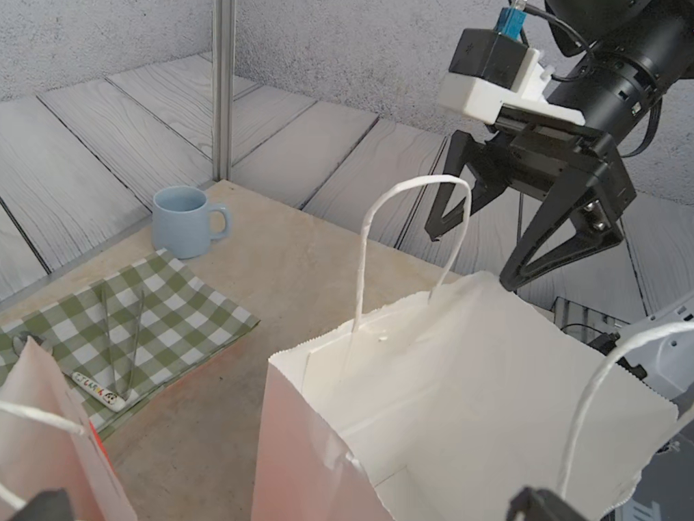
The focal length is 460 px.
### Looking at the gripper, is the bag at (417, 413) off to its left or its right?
right

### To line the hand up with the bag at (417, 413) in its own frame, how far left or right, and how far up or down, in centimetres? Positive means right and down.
(12.8, 23.9)

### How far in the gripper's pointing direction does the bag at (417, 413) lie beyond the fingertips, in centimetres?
25.6

